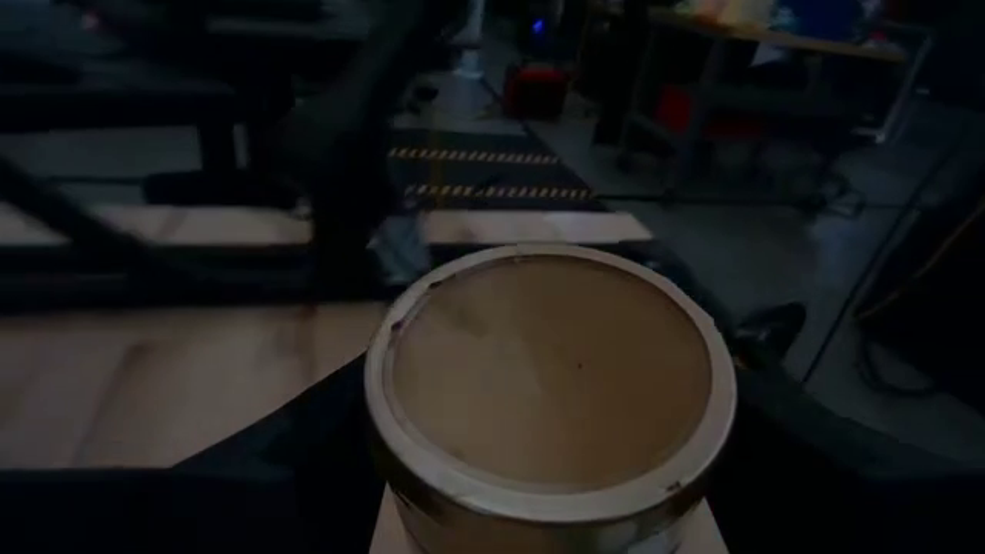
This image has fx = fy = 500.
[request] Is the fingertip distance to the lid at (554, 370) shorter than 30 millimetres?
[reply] yes
